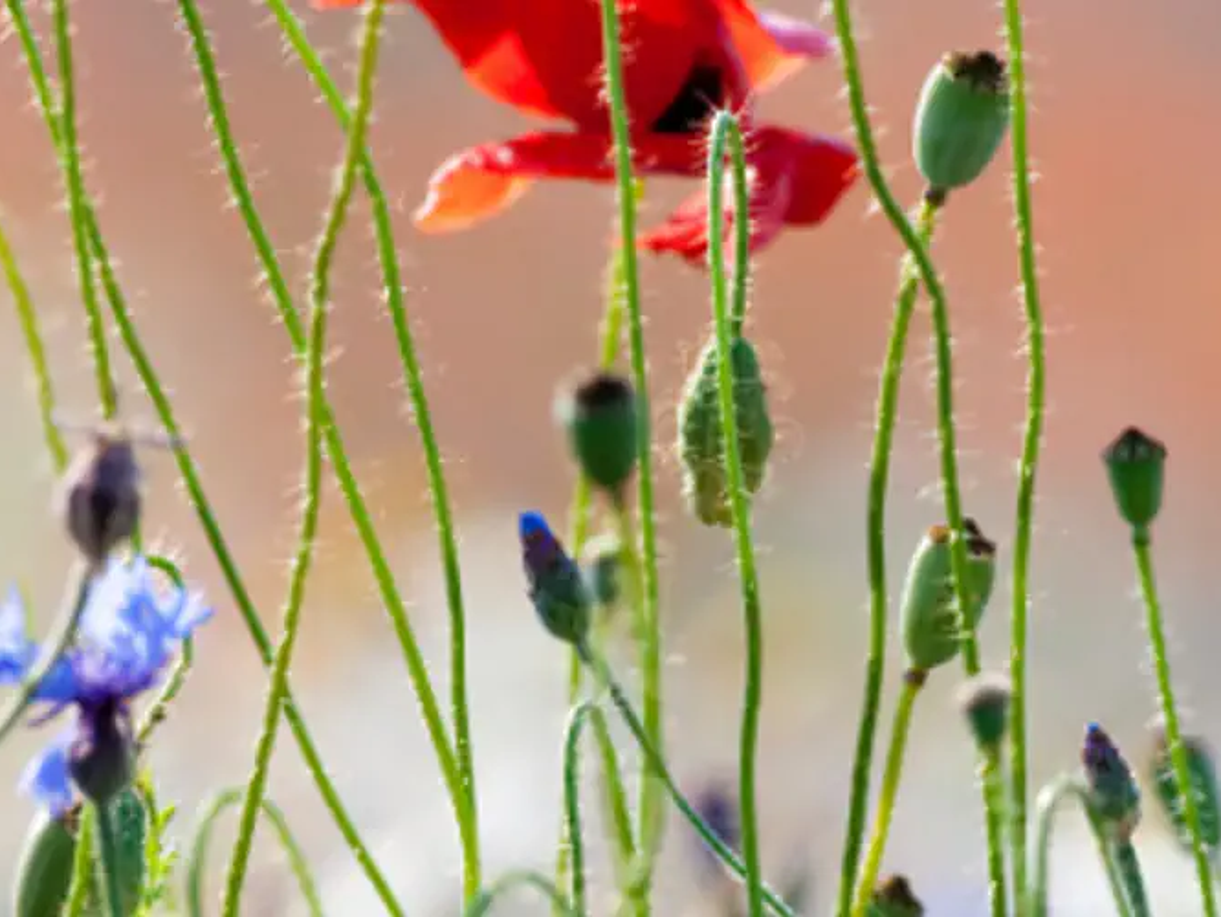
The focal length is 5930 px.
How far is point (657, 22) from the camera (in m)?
0.708
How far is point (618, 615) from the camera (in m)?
0.648
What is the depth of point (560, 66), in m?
0.707
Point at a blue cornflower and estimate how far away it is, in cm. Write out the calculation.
Pixel: (90, 675)
Edges: (22, 791), (153, 569)
Size in pixels = √((153 - 22)² + (791 - 569)²) = 258 px
Physical size ≈ 2.8 cm
Distance from the camera = focal length · physical size / size in pixels = 5930 · 2.8 / 258 = 64.4 cm
